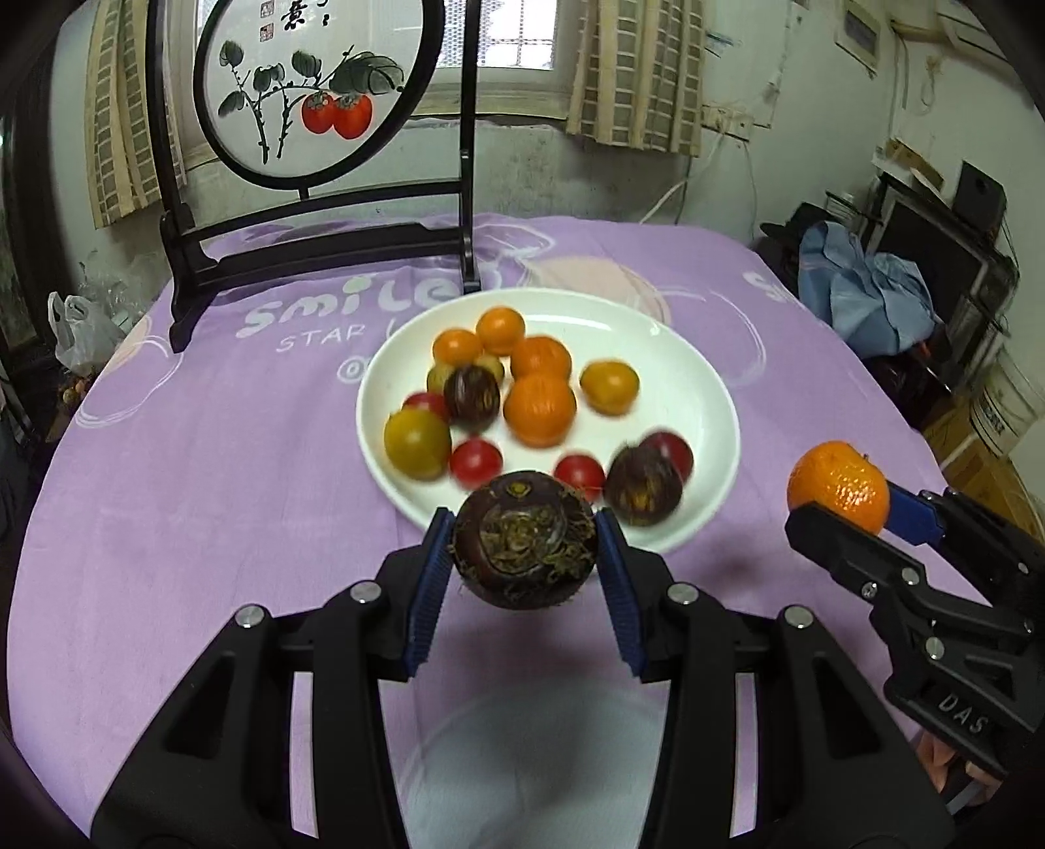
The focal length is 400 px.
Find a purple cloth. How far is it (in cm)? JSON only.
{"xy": [208, 482], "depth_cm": 21.7}
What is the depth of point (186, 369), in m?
0.29
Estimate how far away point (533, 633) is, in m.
0.18
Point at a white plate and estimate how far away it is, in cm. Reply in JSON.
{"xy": [684, 396], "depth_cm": 29.3}
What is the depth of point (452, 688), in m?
0.16
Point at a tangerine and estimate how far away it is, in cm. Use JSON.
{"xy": [542, 402], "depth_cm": 23.9}
